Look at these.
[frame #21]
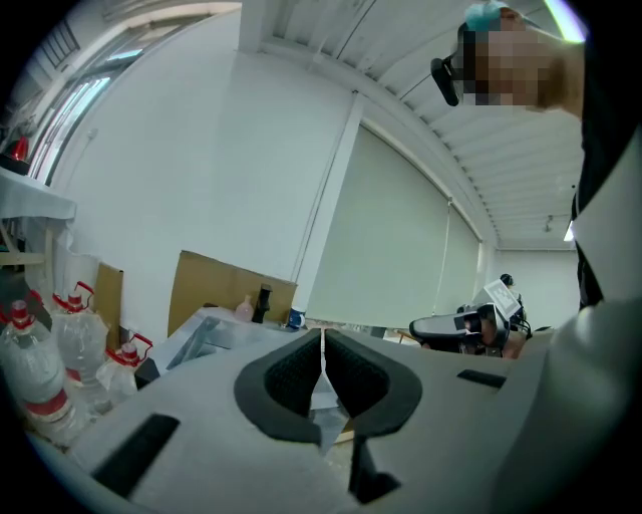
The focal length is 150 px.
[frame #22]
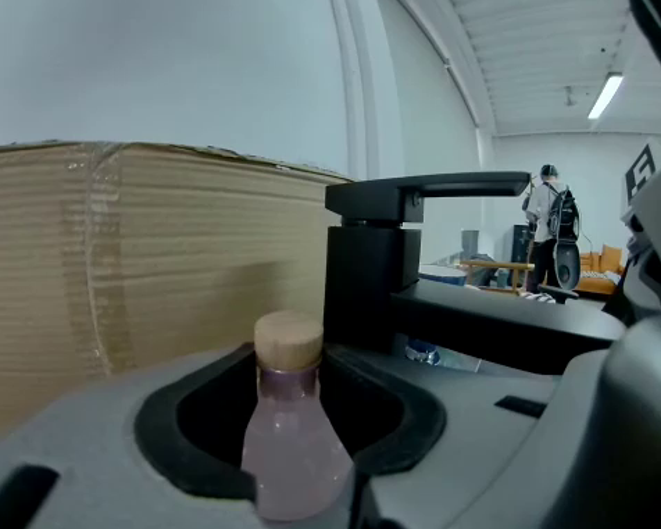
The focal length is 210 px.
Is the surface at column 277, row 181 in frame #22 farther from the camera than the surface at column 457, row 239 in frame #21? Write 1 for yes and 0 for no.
0

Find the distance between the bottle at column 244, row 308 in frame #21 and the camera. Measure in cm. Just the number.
59.0

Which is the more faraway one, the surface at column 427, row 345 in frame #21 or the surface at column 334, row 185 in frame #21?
surface at column 334, row 185 in frame #21

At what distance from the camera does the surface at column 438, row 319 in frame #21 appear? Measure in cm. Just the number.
17.2

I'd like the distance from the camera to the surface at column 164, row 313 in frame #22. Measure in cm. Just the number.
11.6

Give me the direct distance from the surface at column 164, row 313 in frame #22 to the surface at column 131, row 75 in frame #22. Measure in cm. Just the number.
19.4

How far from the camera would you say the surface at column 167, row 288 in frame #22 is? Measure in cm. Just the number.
11.6

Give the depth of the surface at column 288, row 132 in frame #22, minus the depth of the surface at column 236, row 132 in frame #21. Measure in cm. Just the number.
-47.1

